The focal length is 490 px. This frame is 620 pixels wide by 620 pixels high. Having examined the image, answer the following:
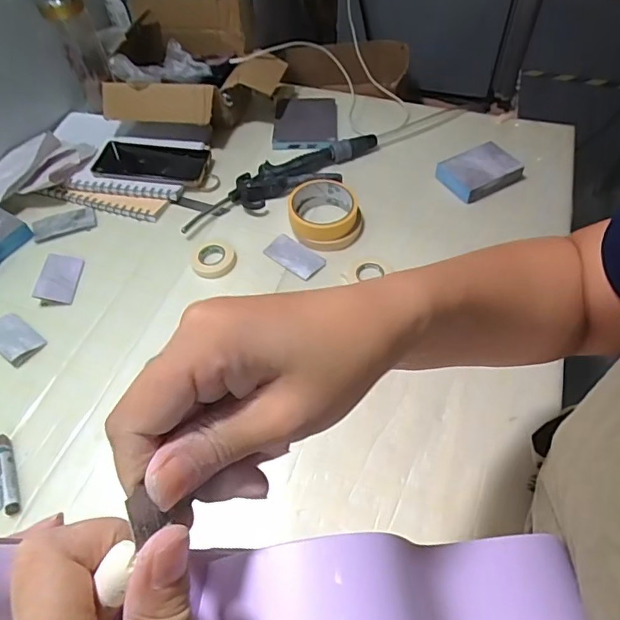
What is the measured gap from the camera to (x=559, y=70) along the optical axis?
166.5cm

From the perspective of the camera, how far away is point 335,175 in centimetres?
66.4

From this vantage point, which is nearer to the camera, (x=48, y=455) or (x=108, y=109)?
(x=48, y=455)

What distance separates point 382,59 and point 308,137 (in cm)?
29.7

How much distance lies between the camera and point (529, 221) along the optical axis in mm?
652

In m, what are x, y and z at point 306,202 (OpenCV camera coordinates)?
(-0.005, -0.145, 0.657)

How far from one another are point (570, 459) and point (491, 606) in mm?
83

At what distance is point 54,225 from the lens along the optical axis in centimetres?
66.7

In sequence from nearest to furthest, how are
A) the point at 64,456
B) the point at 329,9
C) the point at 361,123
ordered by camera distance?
the point at 64,456
the point at 361,123
the point at 329,9

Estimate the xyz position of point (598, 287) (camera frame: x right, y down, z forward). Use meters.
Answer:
(0.165, -0.013, 0.278)

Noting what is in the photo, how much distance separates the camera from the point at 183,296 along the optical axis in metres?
0.589

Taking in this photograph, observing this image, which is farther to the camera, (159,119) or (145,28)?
(145,28)

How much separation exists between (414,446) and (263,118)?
568 millimetres

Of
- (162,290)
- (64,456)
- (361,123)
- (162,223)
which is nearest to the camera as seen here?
(64,456)

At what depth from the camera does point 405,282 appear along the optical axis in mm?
218

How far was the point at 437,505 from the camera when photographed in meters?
0.440

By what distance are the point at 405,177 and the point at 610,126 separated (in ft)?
3.257

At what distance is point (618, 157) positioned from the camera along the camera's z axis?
142.6 cm

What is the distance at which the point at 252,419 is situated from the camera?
0.163 metres

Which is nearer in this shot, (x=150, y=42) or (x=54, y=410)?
(x=54, y=410)

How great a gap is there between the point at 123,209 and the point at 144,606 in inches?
24.45

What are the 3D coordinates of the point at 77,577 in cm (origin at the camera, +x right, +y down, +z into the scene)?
(-6.4, 7.4, 13.5)

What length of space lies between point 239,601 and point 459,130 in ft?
2.353
